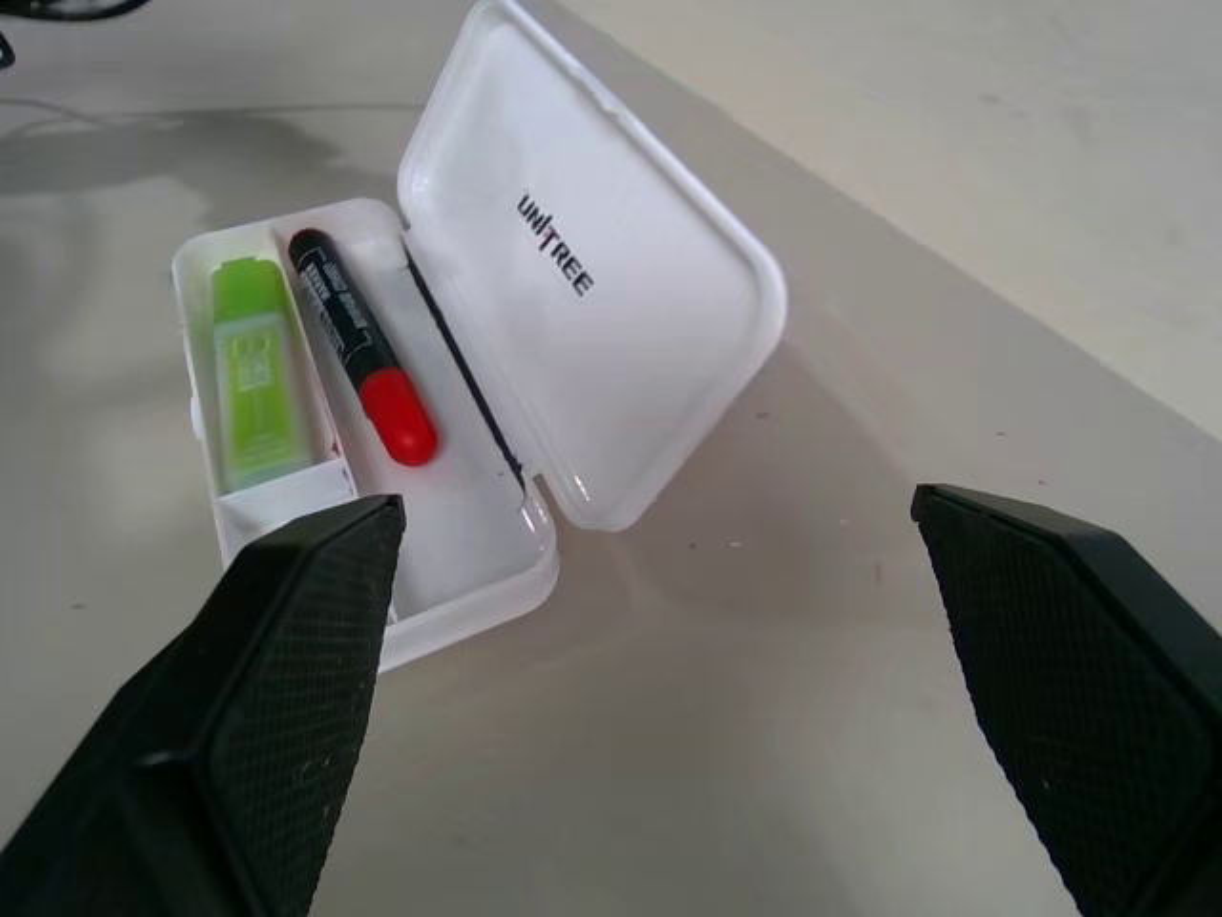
[request] Moving the lime-green marker seen at <264, 444> toward the case seen at <575, 304>: is that a move to the left or to the right in this view?
[reply] right
[request] To drag the case seen at <575, 304> across to the lime-green marker seen at <264, 444>, does it go up or down in the image?
[reply] down
[request] Without touching the camera, which way should the red-and-black marker seen at <392, 402> be moved sideways so that it's centred horizontally in the frame?
[reply] right
